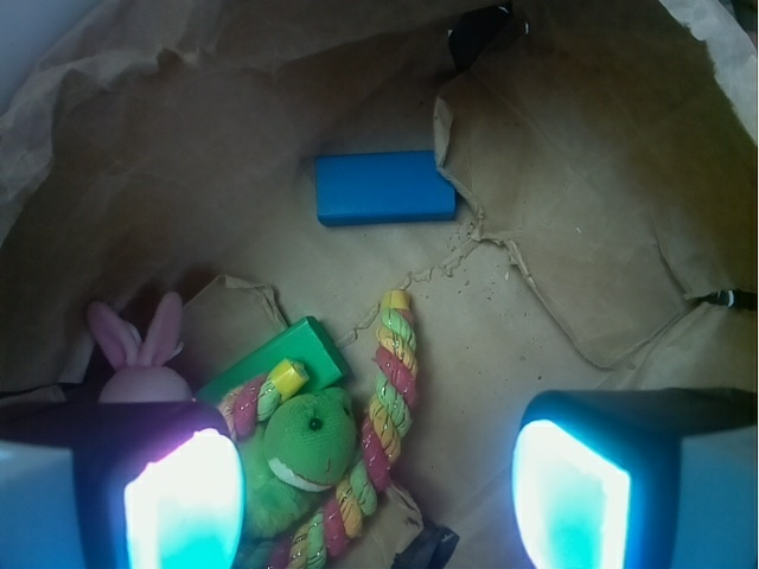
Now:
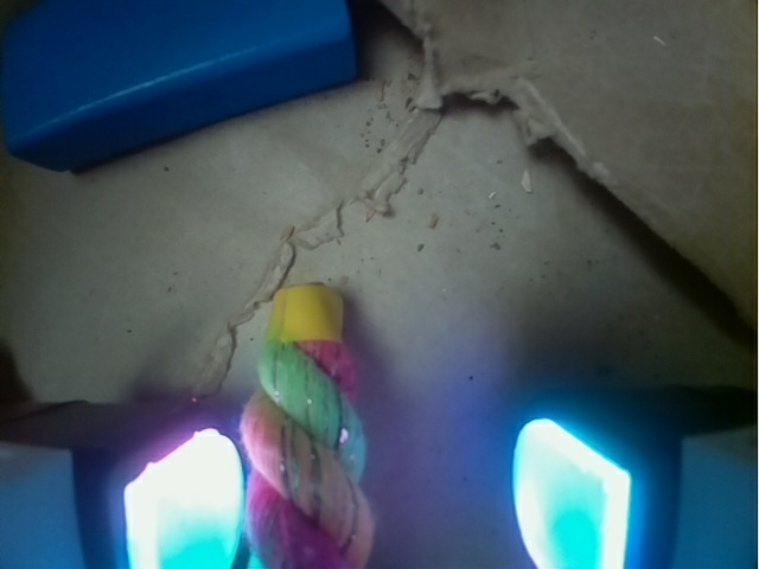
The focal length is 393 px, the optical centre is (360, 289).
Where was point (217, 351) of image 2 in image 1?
[371, 312]
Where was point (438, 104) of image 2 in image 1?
[479, 240]
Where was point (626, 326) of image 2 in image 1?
[533, 341]
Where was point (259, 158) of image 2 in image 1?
[404, 241]
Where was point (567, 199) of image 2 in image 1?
[521, 287]
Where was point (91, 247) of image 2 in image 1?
[327, 258]
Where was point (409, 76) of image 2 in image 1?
[471, 223]
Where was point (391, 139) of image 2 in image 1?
[458, 247]
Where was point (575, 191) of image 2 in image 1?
[525, 284]
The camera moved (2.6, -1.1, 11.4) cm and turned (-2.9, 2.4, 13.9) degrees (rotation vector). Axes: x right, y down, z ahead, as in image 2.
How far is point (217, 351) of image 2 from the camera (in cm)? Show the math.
Match in image 1: (371, 312)
Lens distortion: small
With the camera's turn undone = (371, 312) rotated by (2.9, -2.4, -13.9) degrees = (357, 291)
Shift in x = 357 − 217 = 140 px
Pixels from centre = 357 − 360 = -3 px
Depth = (focal length × move right − pixels from centre × move ahead) ÷ shift = (393 × 2.6 − (-3) × 11.4) ÷ 140 = (1021.8 − (-34.2)) ÷ 140 = 1056 ÷ 140 = 7.5 cm
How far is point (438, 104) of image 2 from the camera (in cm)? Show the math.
Match in image 1: (479, 240)
Lens distortion: small
With the camera's turn undone = (479, 240) rotated by (2.9, -2.4, -13.9) degrees = (445, 195)
Shift in y = 195 − 104 = 91 px
Pixels from centre = 195 − 289 = -94 px
Depth = (focal length × move down − pixels from centre × move ahead) ÷ shift = (393 × (-1.1) − (-94) × 11.4) ÷ 91 = (-432.3 − (-1071.6)) ÷ 91 = 639.3 ÷ 91 = 7.0 cm
